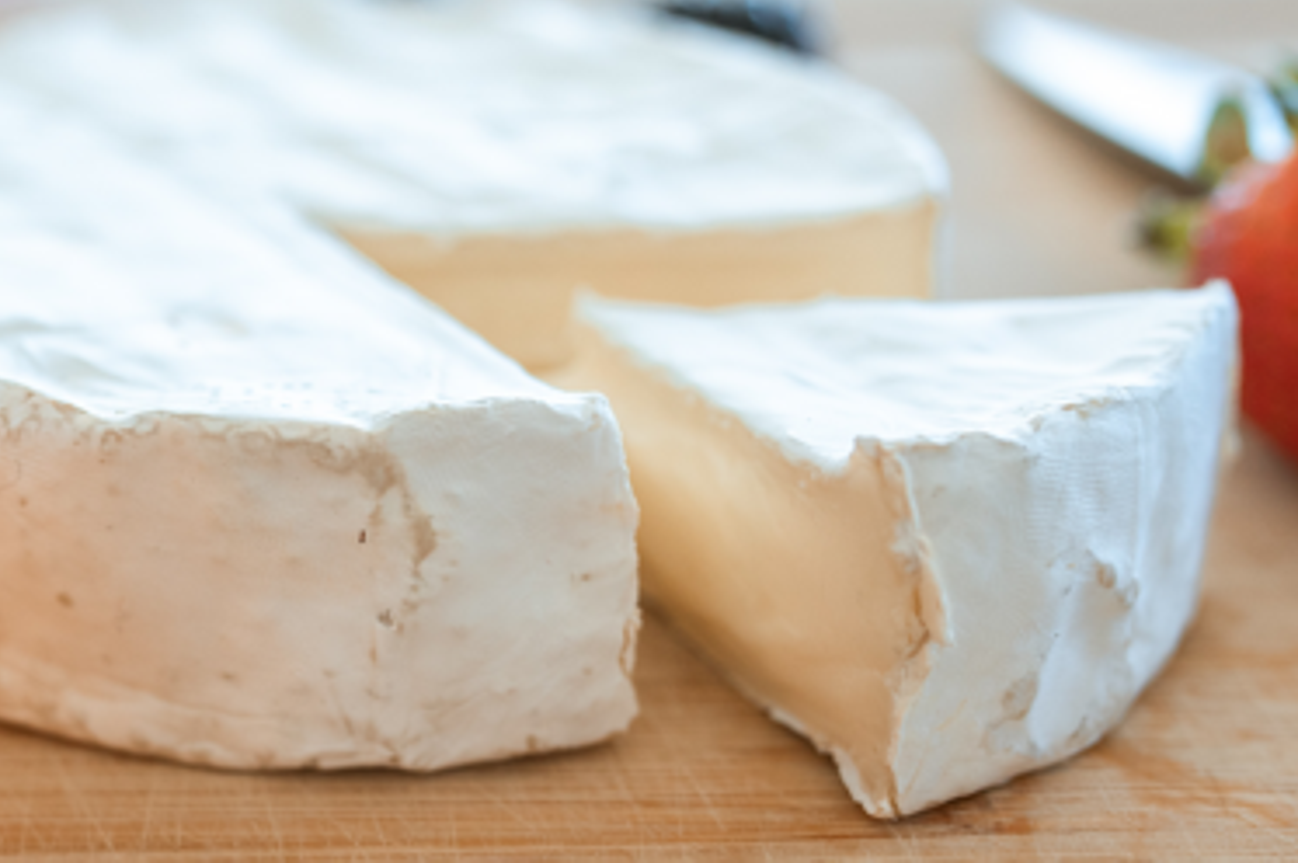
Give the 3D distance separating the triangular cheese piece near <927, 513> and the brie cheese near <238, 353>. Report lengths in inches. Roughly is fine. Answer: Around 2 inches.
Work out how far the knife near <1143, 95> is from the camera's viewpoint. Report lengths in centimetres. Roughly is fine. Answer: Around 32 centimetres.
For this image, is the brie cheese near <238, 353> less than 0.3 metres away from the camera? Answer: Yep.
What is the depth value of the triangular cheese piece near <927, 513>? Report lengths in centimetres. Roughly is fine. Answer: Around 18 centimetres.
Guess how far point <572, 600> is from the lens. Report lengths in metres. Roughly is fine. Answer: Around 0.19 metres.
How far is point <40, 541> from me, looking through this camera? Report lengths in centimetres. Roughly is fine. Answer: Around 19 centimetres.
